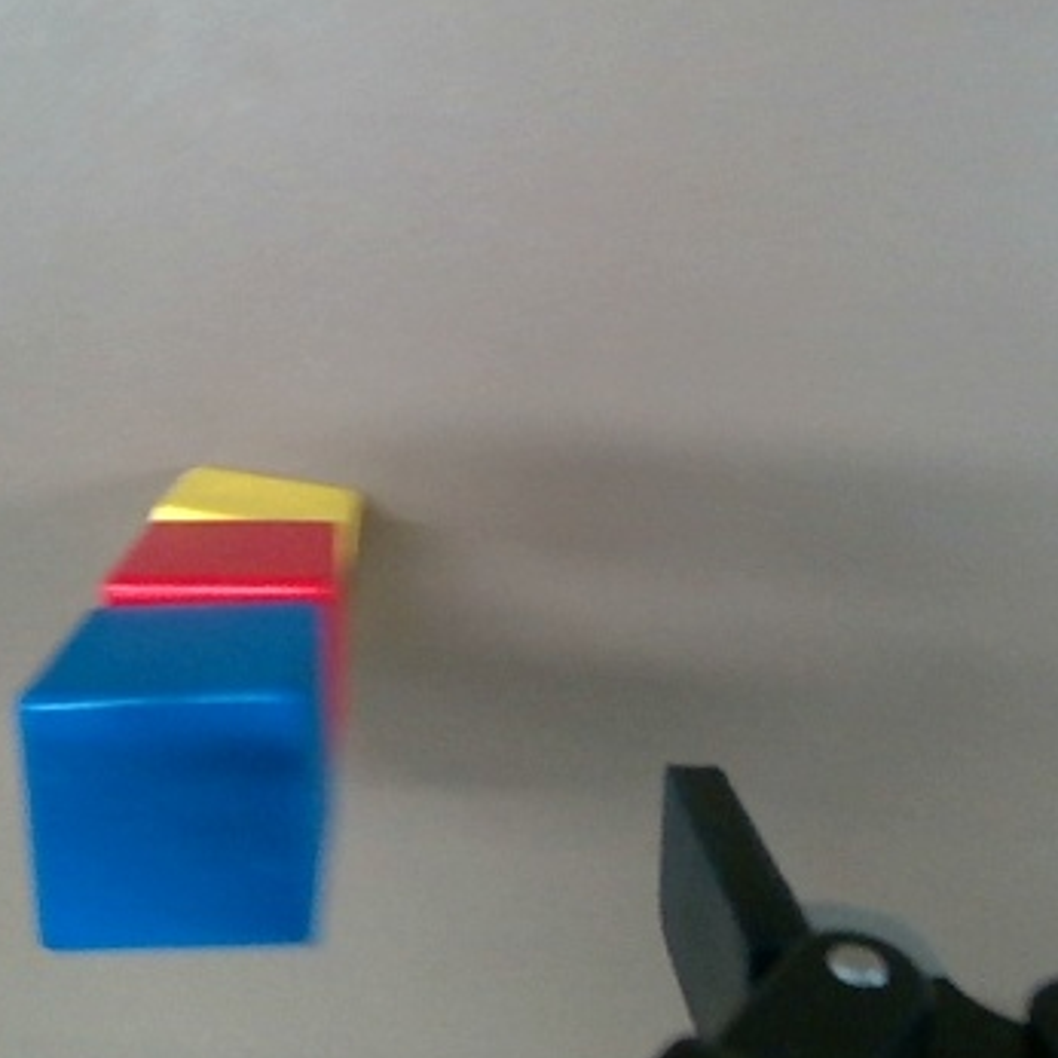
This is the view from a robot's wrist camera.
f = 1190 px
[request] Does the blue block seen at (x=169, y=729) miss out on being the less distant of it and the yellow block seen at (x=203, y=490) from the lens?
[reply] no
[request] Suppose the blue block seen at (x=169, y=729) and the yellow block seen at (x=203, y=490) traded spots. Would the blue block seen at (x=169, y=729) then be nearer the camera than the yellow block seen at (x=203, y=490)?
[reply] no
